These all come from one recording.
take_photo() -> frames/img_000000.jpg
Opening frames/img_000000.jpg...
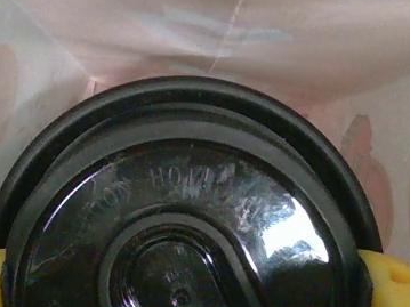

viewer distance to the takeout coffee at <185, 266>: 8.0 cm
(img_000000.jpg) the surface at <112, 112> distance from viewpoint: 8.9 cm
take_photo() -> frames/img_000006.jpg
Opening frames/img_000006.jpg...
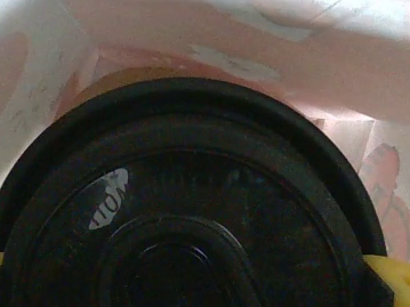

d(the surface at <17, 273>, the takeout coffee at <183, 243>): 3.0 cm
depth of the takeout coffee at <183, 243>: 8.1 cm
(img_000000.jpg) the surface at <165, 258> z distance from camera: 8.0 cm
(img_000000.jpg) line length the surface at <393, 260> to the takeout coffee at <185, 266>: 4.0 cm
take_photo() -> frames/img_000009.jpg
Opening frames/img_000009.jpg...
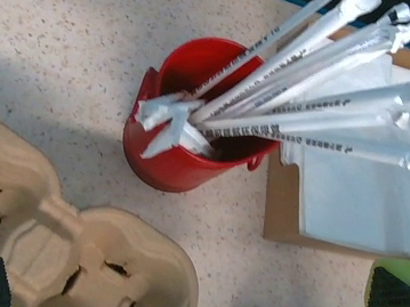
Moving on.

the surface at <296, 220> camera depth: 37.6 cm
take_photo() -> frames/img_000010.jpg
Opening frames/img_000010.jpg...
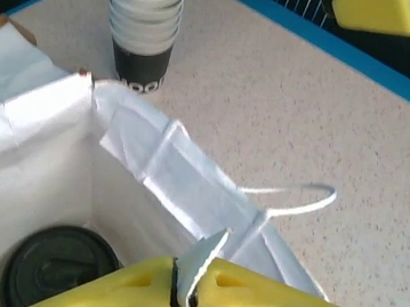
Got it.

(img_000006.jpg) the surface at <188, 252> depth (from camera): 8.1 cm
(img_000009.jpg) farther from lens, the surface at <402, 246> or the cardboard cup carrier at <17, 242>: the surface at <402, 246>
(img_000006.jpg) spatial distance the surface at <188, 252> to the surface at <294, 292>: 2.1 cm
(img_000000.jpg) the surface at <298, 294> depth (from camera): 8.3 cm
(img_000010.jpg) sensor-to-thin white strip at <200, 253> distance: 8.4 cm
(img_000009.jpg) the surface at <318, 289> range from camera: 42.7 cm
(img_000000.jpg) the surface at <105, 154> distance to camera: 7.9 cm
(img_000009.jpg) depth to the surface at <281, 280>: 41.5 cm
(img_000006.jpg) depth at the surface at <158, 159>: 8.2 cm
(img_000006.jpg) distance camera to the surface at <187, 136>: 8.2 cm
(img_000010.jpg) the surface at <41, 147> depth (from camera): 28.5 cm
